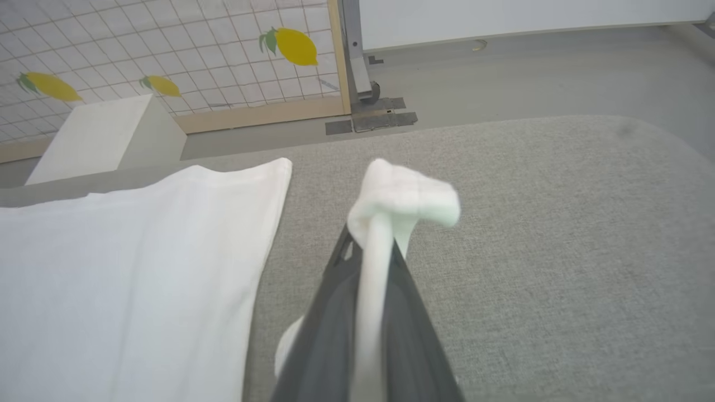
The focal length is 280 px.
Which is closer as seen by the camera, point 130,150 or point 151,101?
point 130,150

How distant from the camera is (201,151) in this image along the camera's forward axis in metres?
0.752

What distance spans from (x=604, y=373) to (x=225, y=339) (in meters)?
0.190

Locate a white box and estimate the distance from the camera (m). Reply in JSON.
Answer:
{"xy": [94, 140], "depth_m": 0.590}

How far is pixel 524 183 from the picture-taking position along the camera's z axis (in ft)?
0.642

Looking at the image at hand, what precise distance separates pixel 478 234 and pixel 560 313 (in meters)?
0.058

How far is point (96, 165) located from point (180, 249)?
571 mm

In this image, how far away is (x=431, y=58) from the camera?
0.884m

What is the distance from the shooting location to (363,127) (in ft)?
2.442

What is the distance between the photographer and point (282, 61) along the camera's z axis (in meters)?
0.623

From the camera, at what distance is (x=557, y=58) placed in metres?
0.843

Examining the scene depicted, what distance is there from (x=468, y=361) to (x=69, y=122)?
950 mm

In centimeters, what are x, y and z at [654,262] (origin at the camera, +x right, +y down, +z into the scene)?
(17.8, 3.8, 15.8)

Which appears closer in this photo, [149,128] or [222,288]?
[222,288]

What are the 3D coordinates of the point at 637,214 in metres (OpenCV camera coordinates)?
(0.186, 0.010, 0.177)

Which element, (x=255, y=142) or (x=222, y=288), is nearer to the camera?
(x=222, y=288)

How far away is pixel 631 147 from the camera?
21.5 cm

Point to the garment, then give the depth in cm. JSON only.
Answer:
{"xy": [128, 268], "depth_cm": 17.3}

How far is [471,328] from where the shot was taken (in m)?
0.142

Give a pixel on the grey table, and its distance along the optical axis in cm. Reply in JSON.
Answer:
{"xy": [558, 252], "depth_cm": 16.4}
